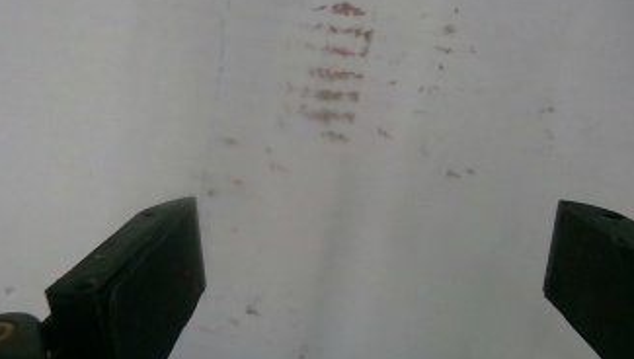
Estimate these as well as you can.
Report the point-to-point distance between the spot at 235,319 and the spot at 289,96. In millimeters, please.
138 millimeters.
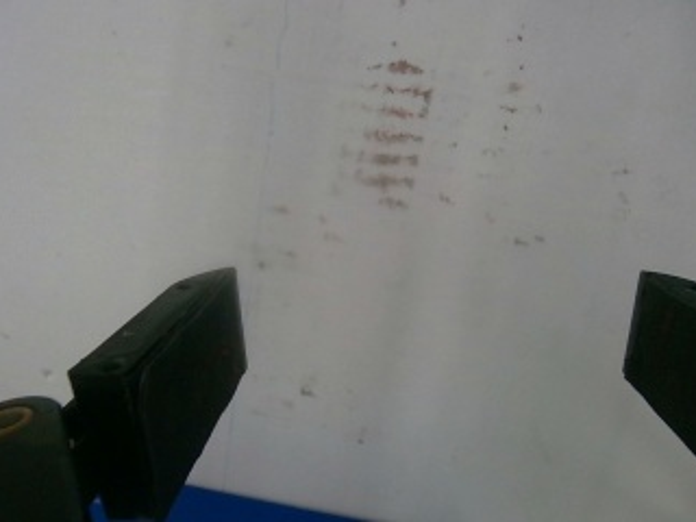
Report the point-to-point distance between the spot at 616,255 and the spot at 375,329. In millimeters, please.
131 millimeters.
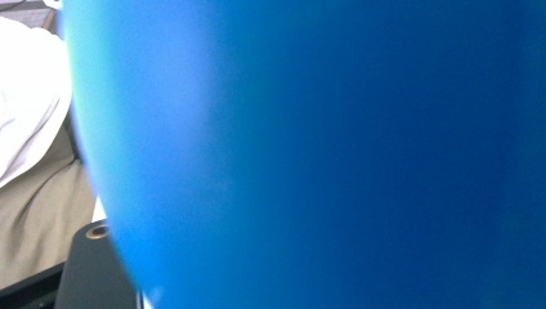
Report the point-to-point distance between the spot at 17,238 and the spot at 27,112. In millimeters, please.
129 millimeters.
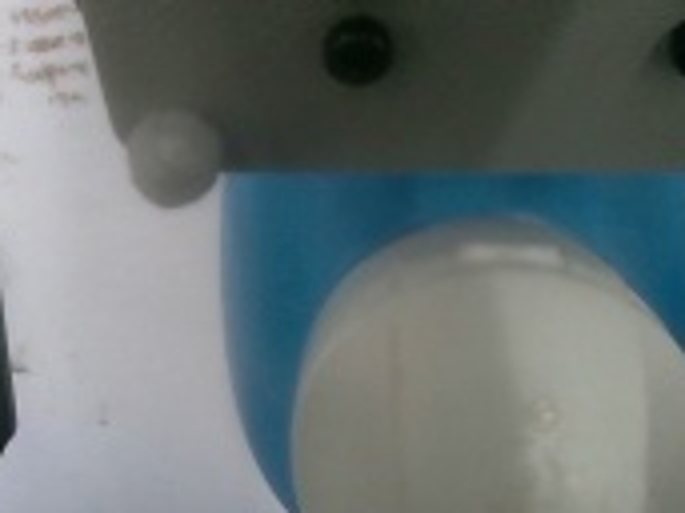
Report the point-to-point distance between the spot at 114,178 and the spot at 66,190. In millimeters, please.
20 millimeters.
